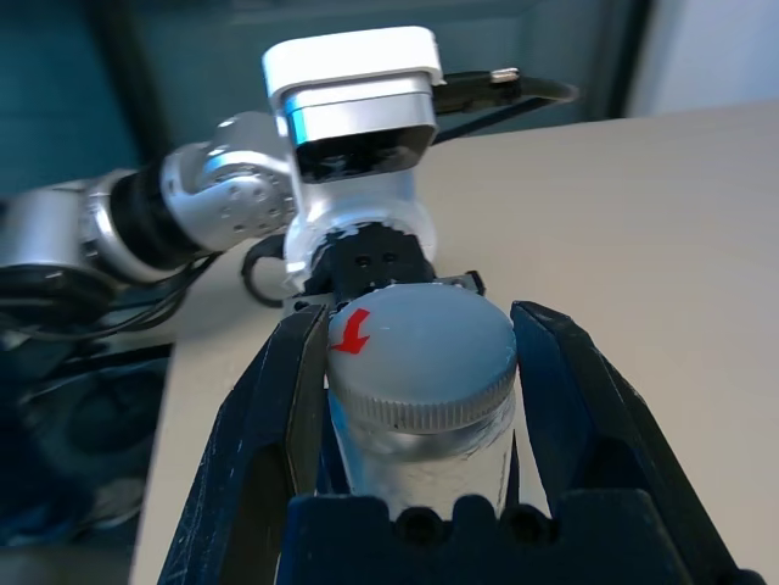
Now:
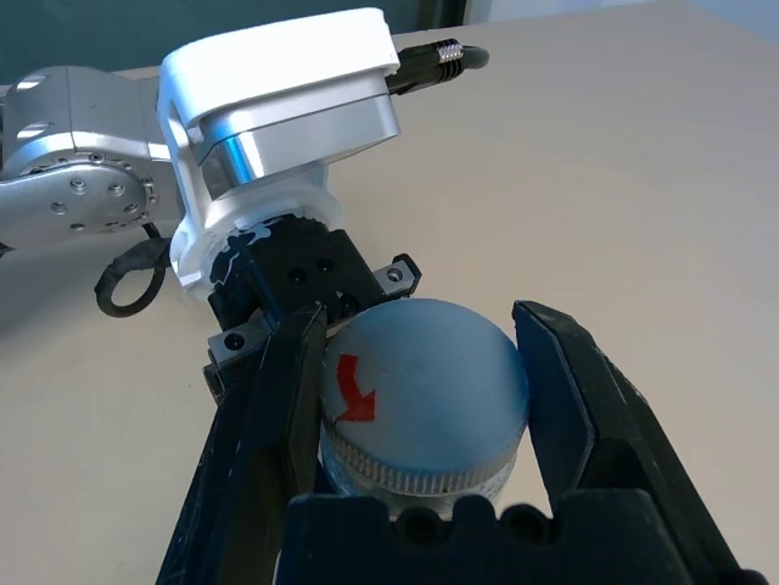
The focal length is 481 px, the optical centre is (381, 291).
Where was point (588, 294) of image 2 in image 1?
[717, 361]
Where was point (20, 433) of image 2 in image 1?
[172, 405]
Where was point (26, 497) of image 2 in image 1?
[166, 454]
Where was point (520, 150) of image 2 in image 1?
[656, 214]
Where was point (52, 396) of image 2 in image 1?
[199, 382]
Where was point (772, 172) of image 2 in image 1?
out of view
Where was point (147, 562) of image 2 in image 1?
hidden
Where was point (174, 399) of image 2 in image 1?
hidden
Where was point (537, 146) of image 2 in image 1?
[677, 211]
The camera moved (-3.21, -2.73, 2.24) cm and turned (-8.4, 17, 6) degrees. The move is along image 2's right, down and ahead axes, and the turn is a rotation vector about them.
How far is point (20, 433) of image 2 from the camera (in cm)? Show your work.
Same point in image 1: (172, 405)
Lens distortion: small
With the camera's turn undone = (172, 405) rotated by (8.4, -17, -6) degrees = (-6, 380)
Parallax in y = 380 - 433 = -53 px
Pixels from centre = 380 - 291 = 89 px
Depth = (focal length · move down - pixels from centre · move ahead) / parallax = (481 · (-2.73) - 89 · 2.24) / (-53) = (-1313.13 - 199.36) / (-53) = -1512.49 / (-53) = 28.5 cm
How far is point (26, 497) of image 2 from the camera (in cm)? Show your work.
Same point in image 1: (166, 454)
Lens distortion: small
With the camera's turn undone = (166, 454) rotated by (8.4, -17, -6) degrees = (-2, 435)
Parallax in y = 435 - 497 = -62 px
Pixels from centre = 435 - 291 = 144 px
Depth = (focal length · move down - pixels from centre · move ahead) / parallax = (481 · (-2.73) - 144 · 2.24) / (-62) = (-1313.13 - 322.56) / (-62) = -1635.69 / (-62) = 26.4 cm
